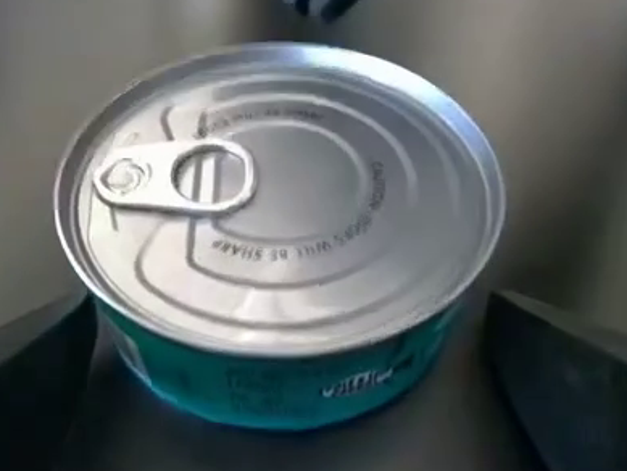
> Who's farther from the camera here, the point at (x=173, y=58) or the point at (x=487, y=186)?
the point at (x=173, y=58)
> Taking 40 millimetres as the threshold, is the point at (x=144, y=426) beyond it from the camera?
yes
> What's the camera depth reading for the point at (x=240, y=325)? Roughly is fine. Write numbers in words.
seventy-three millimetres
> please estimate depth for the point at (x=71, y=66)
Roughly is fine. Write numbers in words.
one hundred seventy-seven millimetres
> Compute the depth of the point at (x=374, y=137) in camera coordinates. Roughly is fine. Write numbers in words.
ninety-seven millimetres
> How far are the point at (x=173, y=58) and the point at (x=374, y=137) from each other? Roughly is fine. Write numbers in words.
one hundred fourteen millimetres
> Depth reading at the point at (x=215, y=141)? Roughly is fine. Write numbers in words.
ninety millimetres
